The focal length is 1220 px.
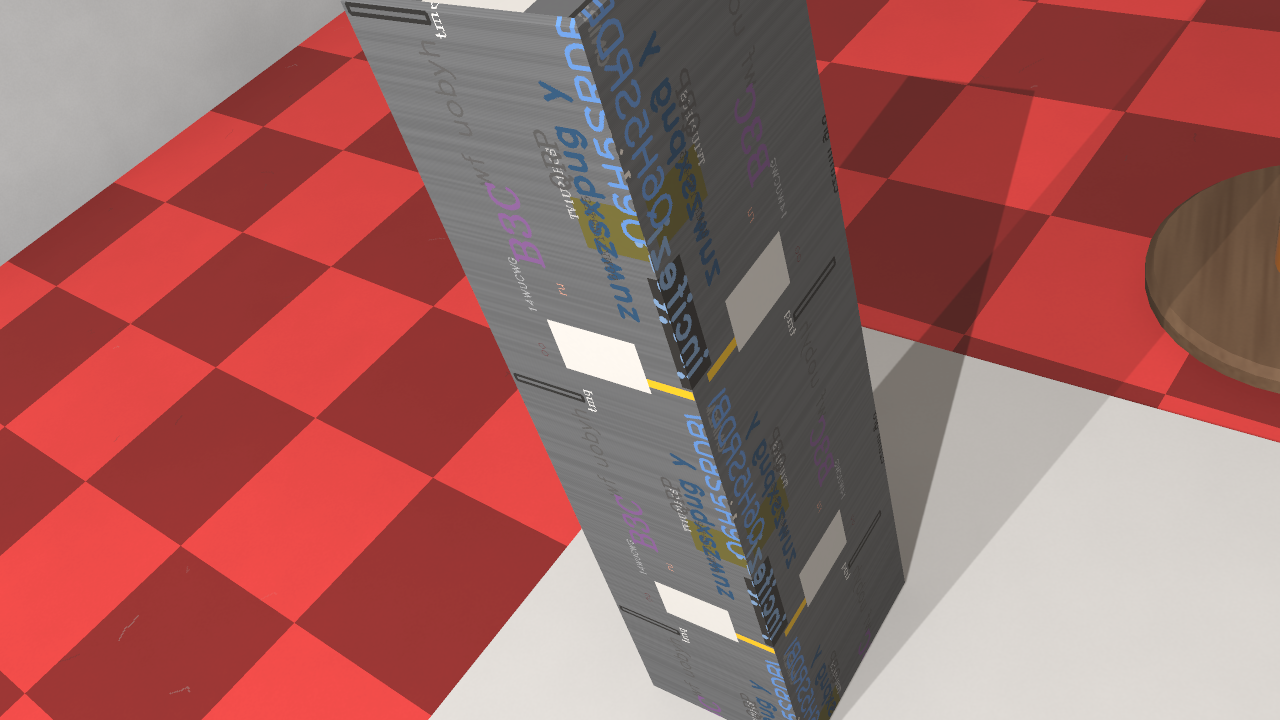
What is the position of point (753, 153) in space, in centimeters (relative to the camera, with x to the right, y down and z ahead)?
(1.7, -3.0, 17.7)

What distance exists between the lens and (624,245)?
16.3cm

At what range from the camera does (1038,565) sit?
0.275 m

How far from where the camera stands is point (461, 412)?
1.181 ft

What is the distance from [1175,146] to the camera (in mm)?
365

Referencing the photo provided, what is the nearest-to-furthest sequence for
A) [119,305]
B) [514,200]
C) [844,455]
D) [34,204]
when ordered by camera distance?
[514,200] → [844,455] → [119,305] → [34,204]

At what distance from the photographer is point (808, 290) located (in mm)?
202

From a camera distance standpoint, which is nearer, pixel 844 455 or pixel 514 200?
pixel 514 200

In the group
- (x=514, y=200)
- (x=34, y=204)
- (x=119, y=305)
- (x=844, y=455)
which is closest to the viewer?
(x=514, y=200)

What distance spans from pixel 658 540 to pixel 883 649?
0.251 ft

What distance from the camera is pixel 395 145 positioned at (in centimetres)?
47.9

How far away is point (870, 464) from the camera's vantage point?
244 millimetres

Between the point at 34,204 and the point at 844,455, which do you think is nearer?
the point at 844,455

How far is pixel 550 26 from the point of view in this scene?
0.140 meters

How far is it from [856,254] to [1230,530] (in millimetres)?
136

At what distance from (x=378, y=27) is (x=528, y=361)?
6.2 centimetres

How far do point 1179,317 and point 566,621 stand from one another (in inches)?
6.75

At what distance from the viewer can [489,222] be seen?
177 millimetres

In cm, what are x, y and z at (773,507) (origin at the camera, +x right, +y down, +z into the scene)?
(2.3, 2.6, 21.1)

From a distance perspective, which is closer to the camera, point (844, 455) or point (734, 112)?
point (734, 112)

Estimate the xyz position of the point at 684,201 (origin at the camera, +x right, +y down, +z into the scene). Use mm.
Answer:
(6, -22, 165)

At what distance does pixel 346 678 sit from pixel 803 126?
0.189 m

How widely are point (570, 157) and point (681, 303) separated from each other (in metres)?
0.028
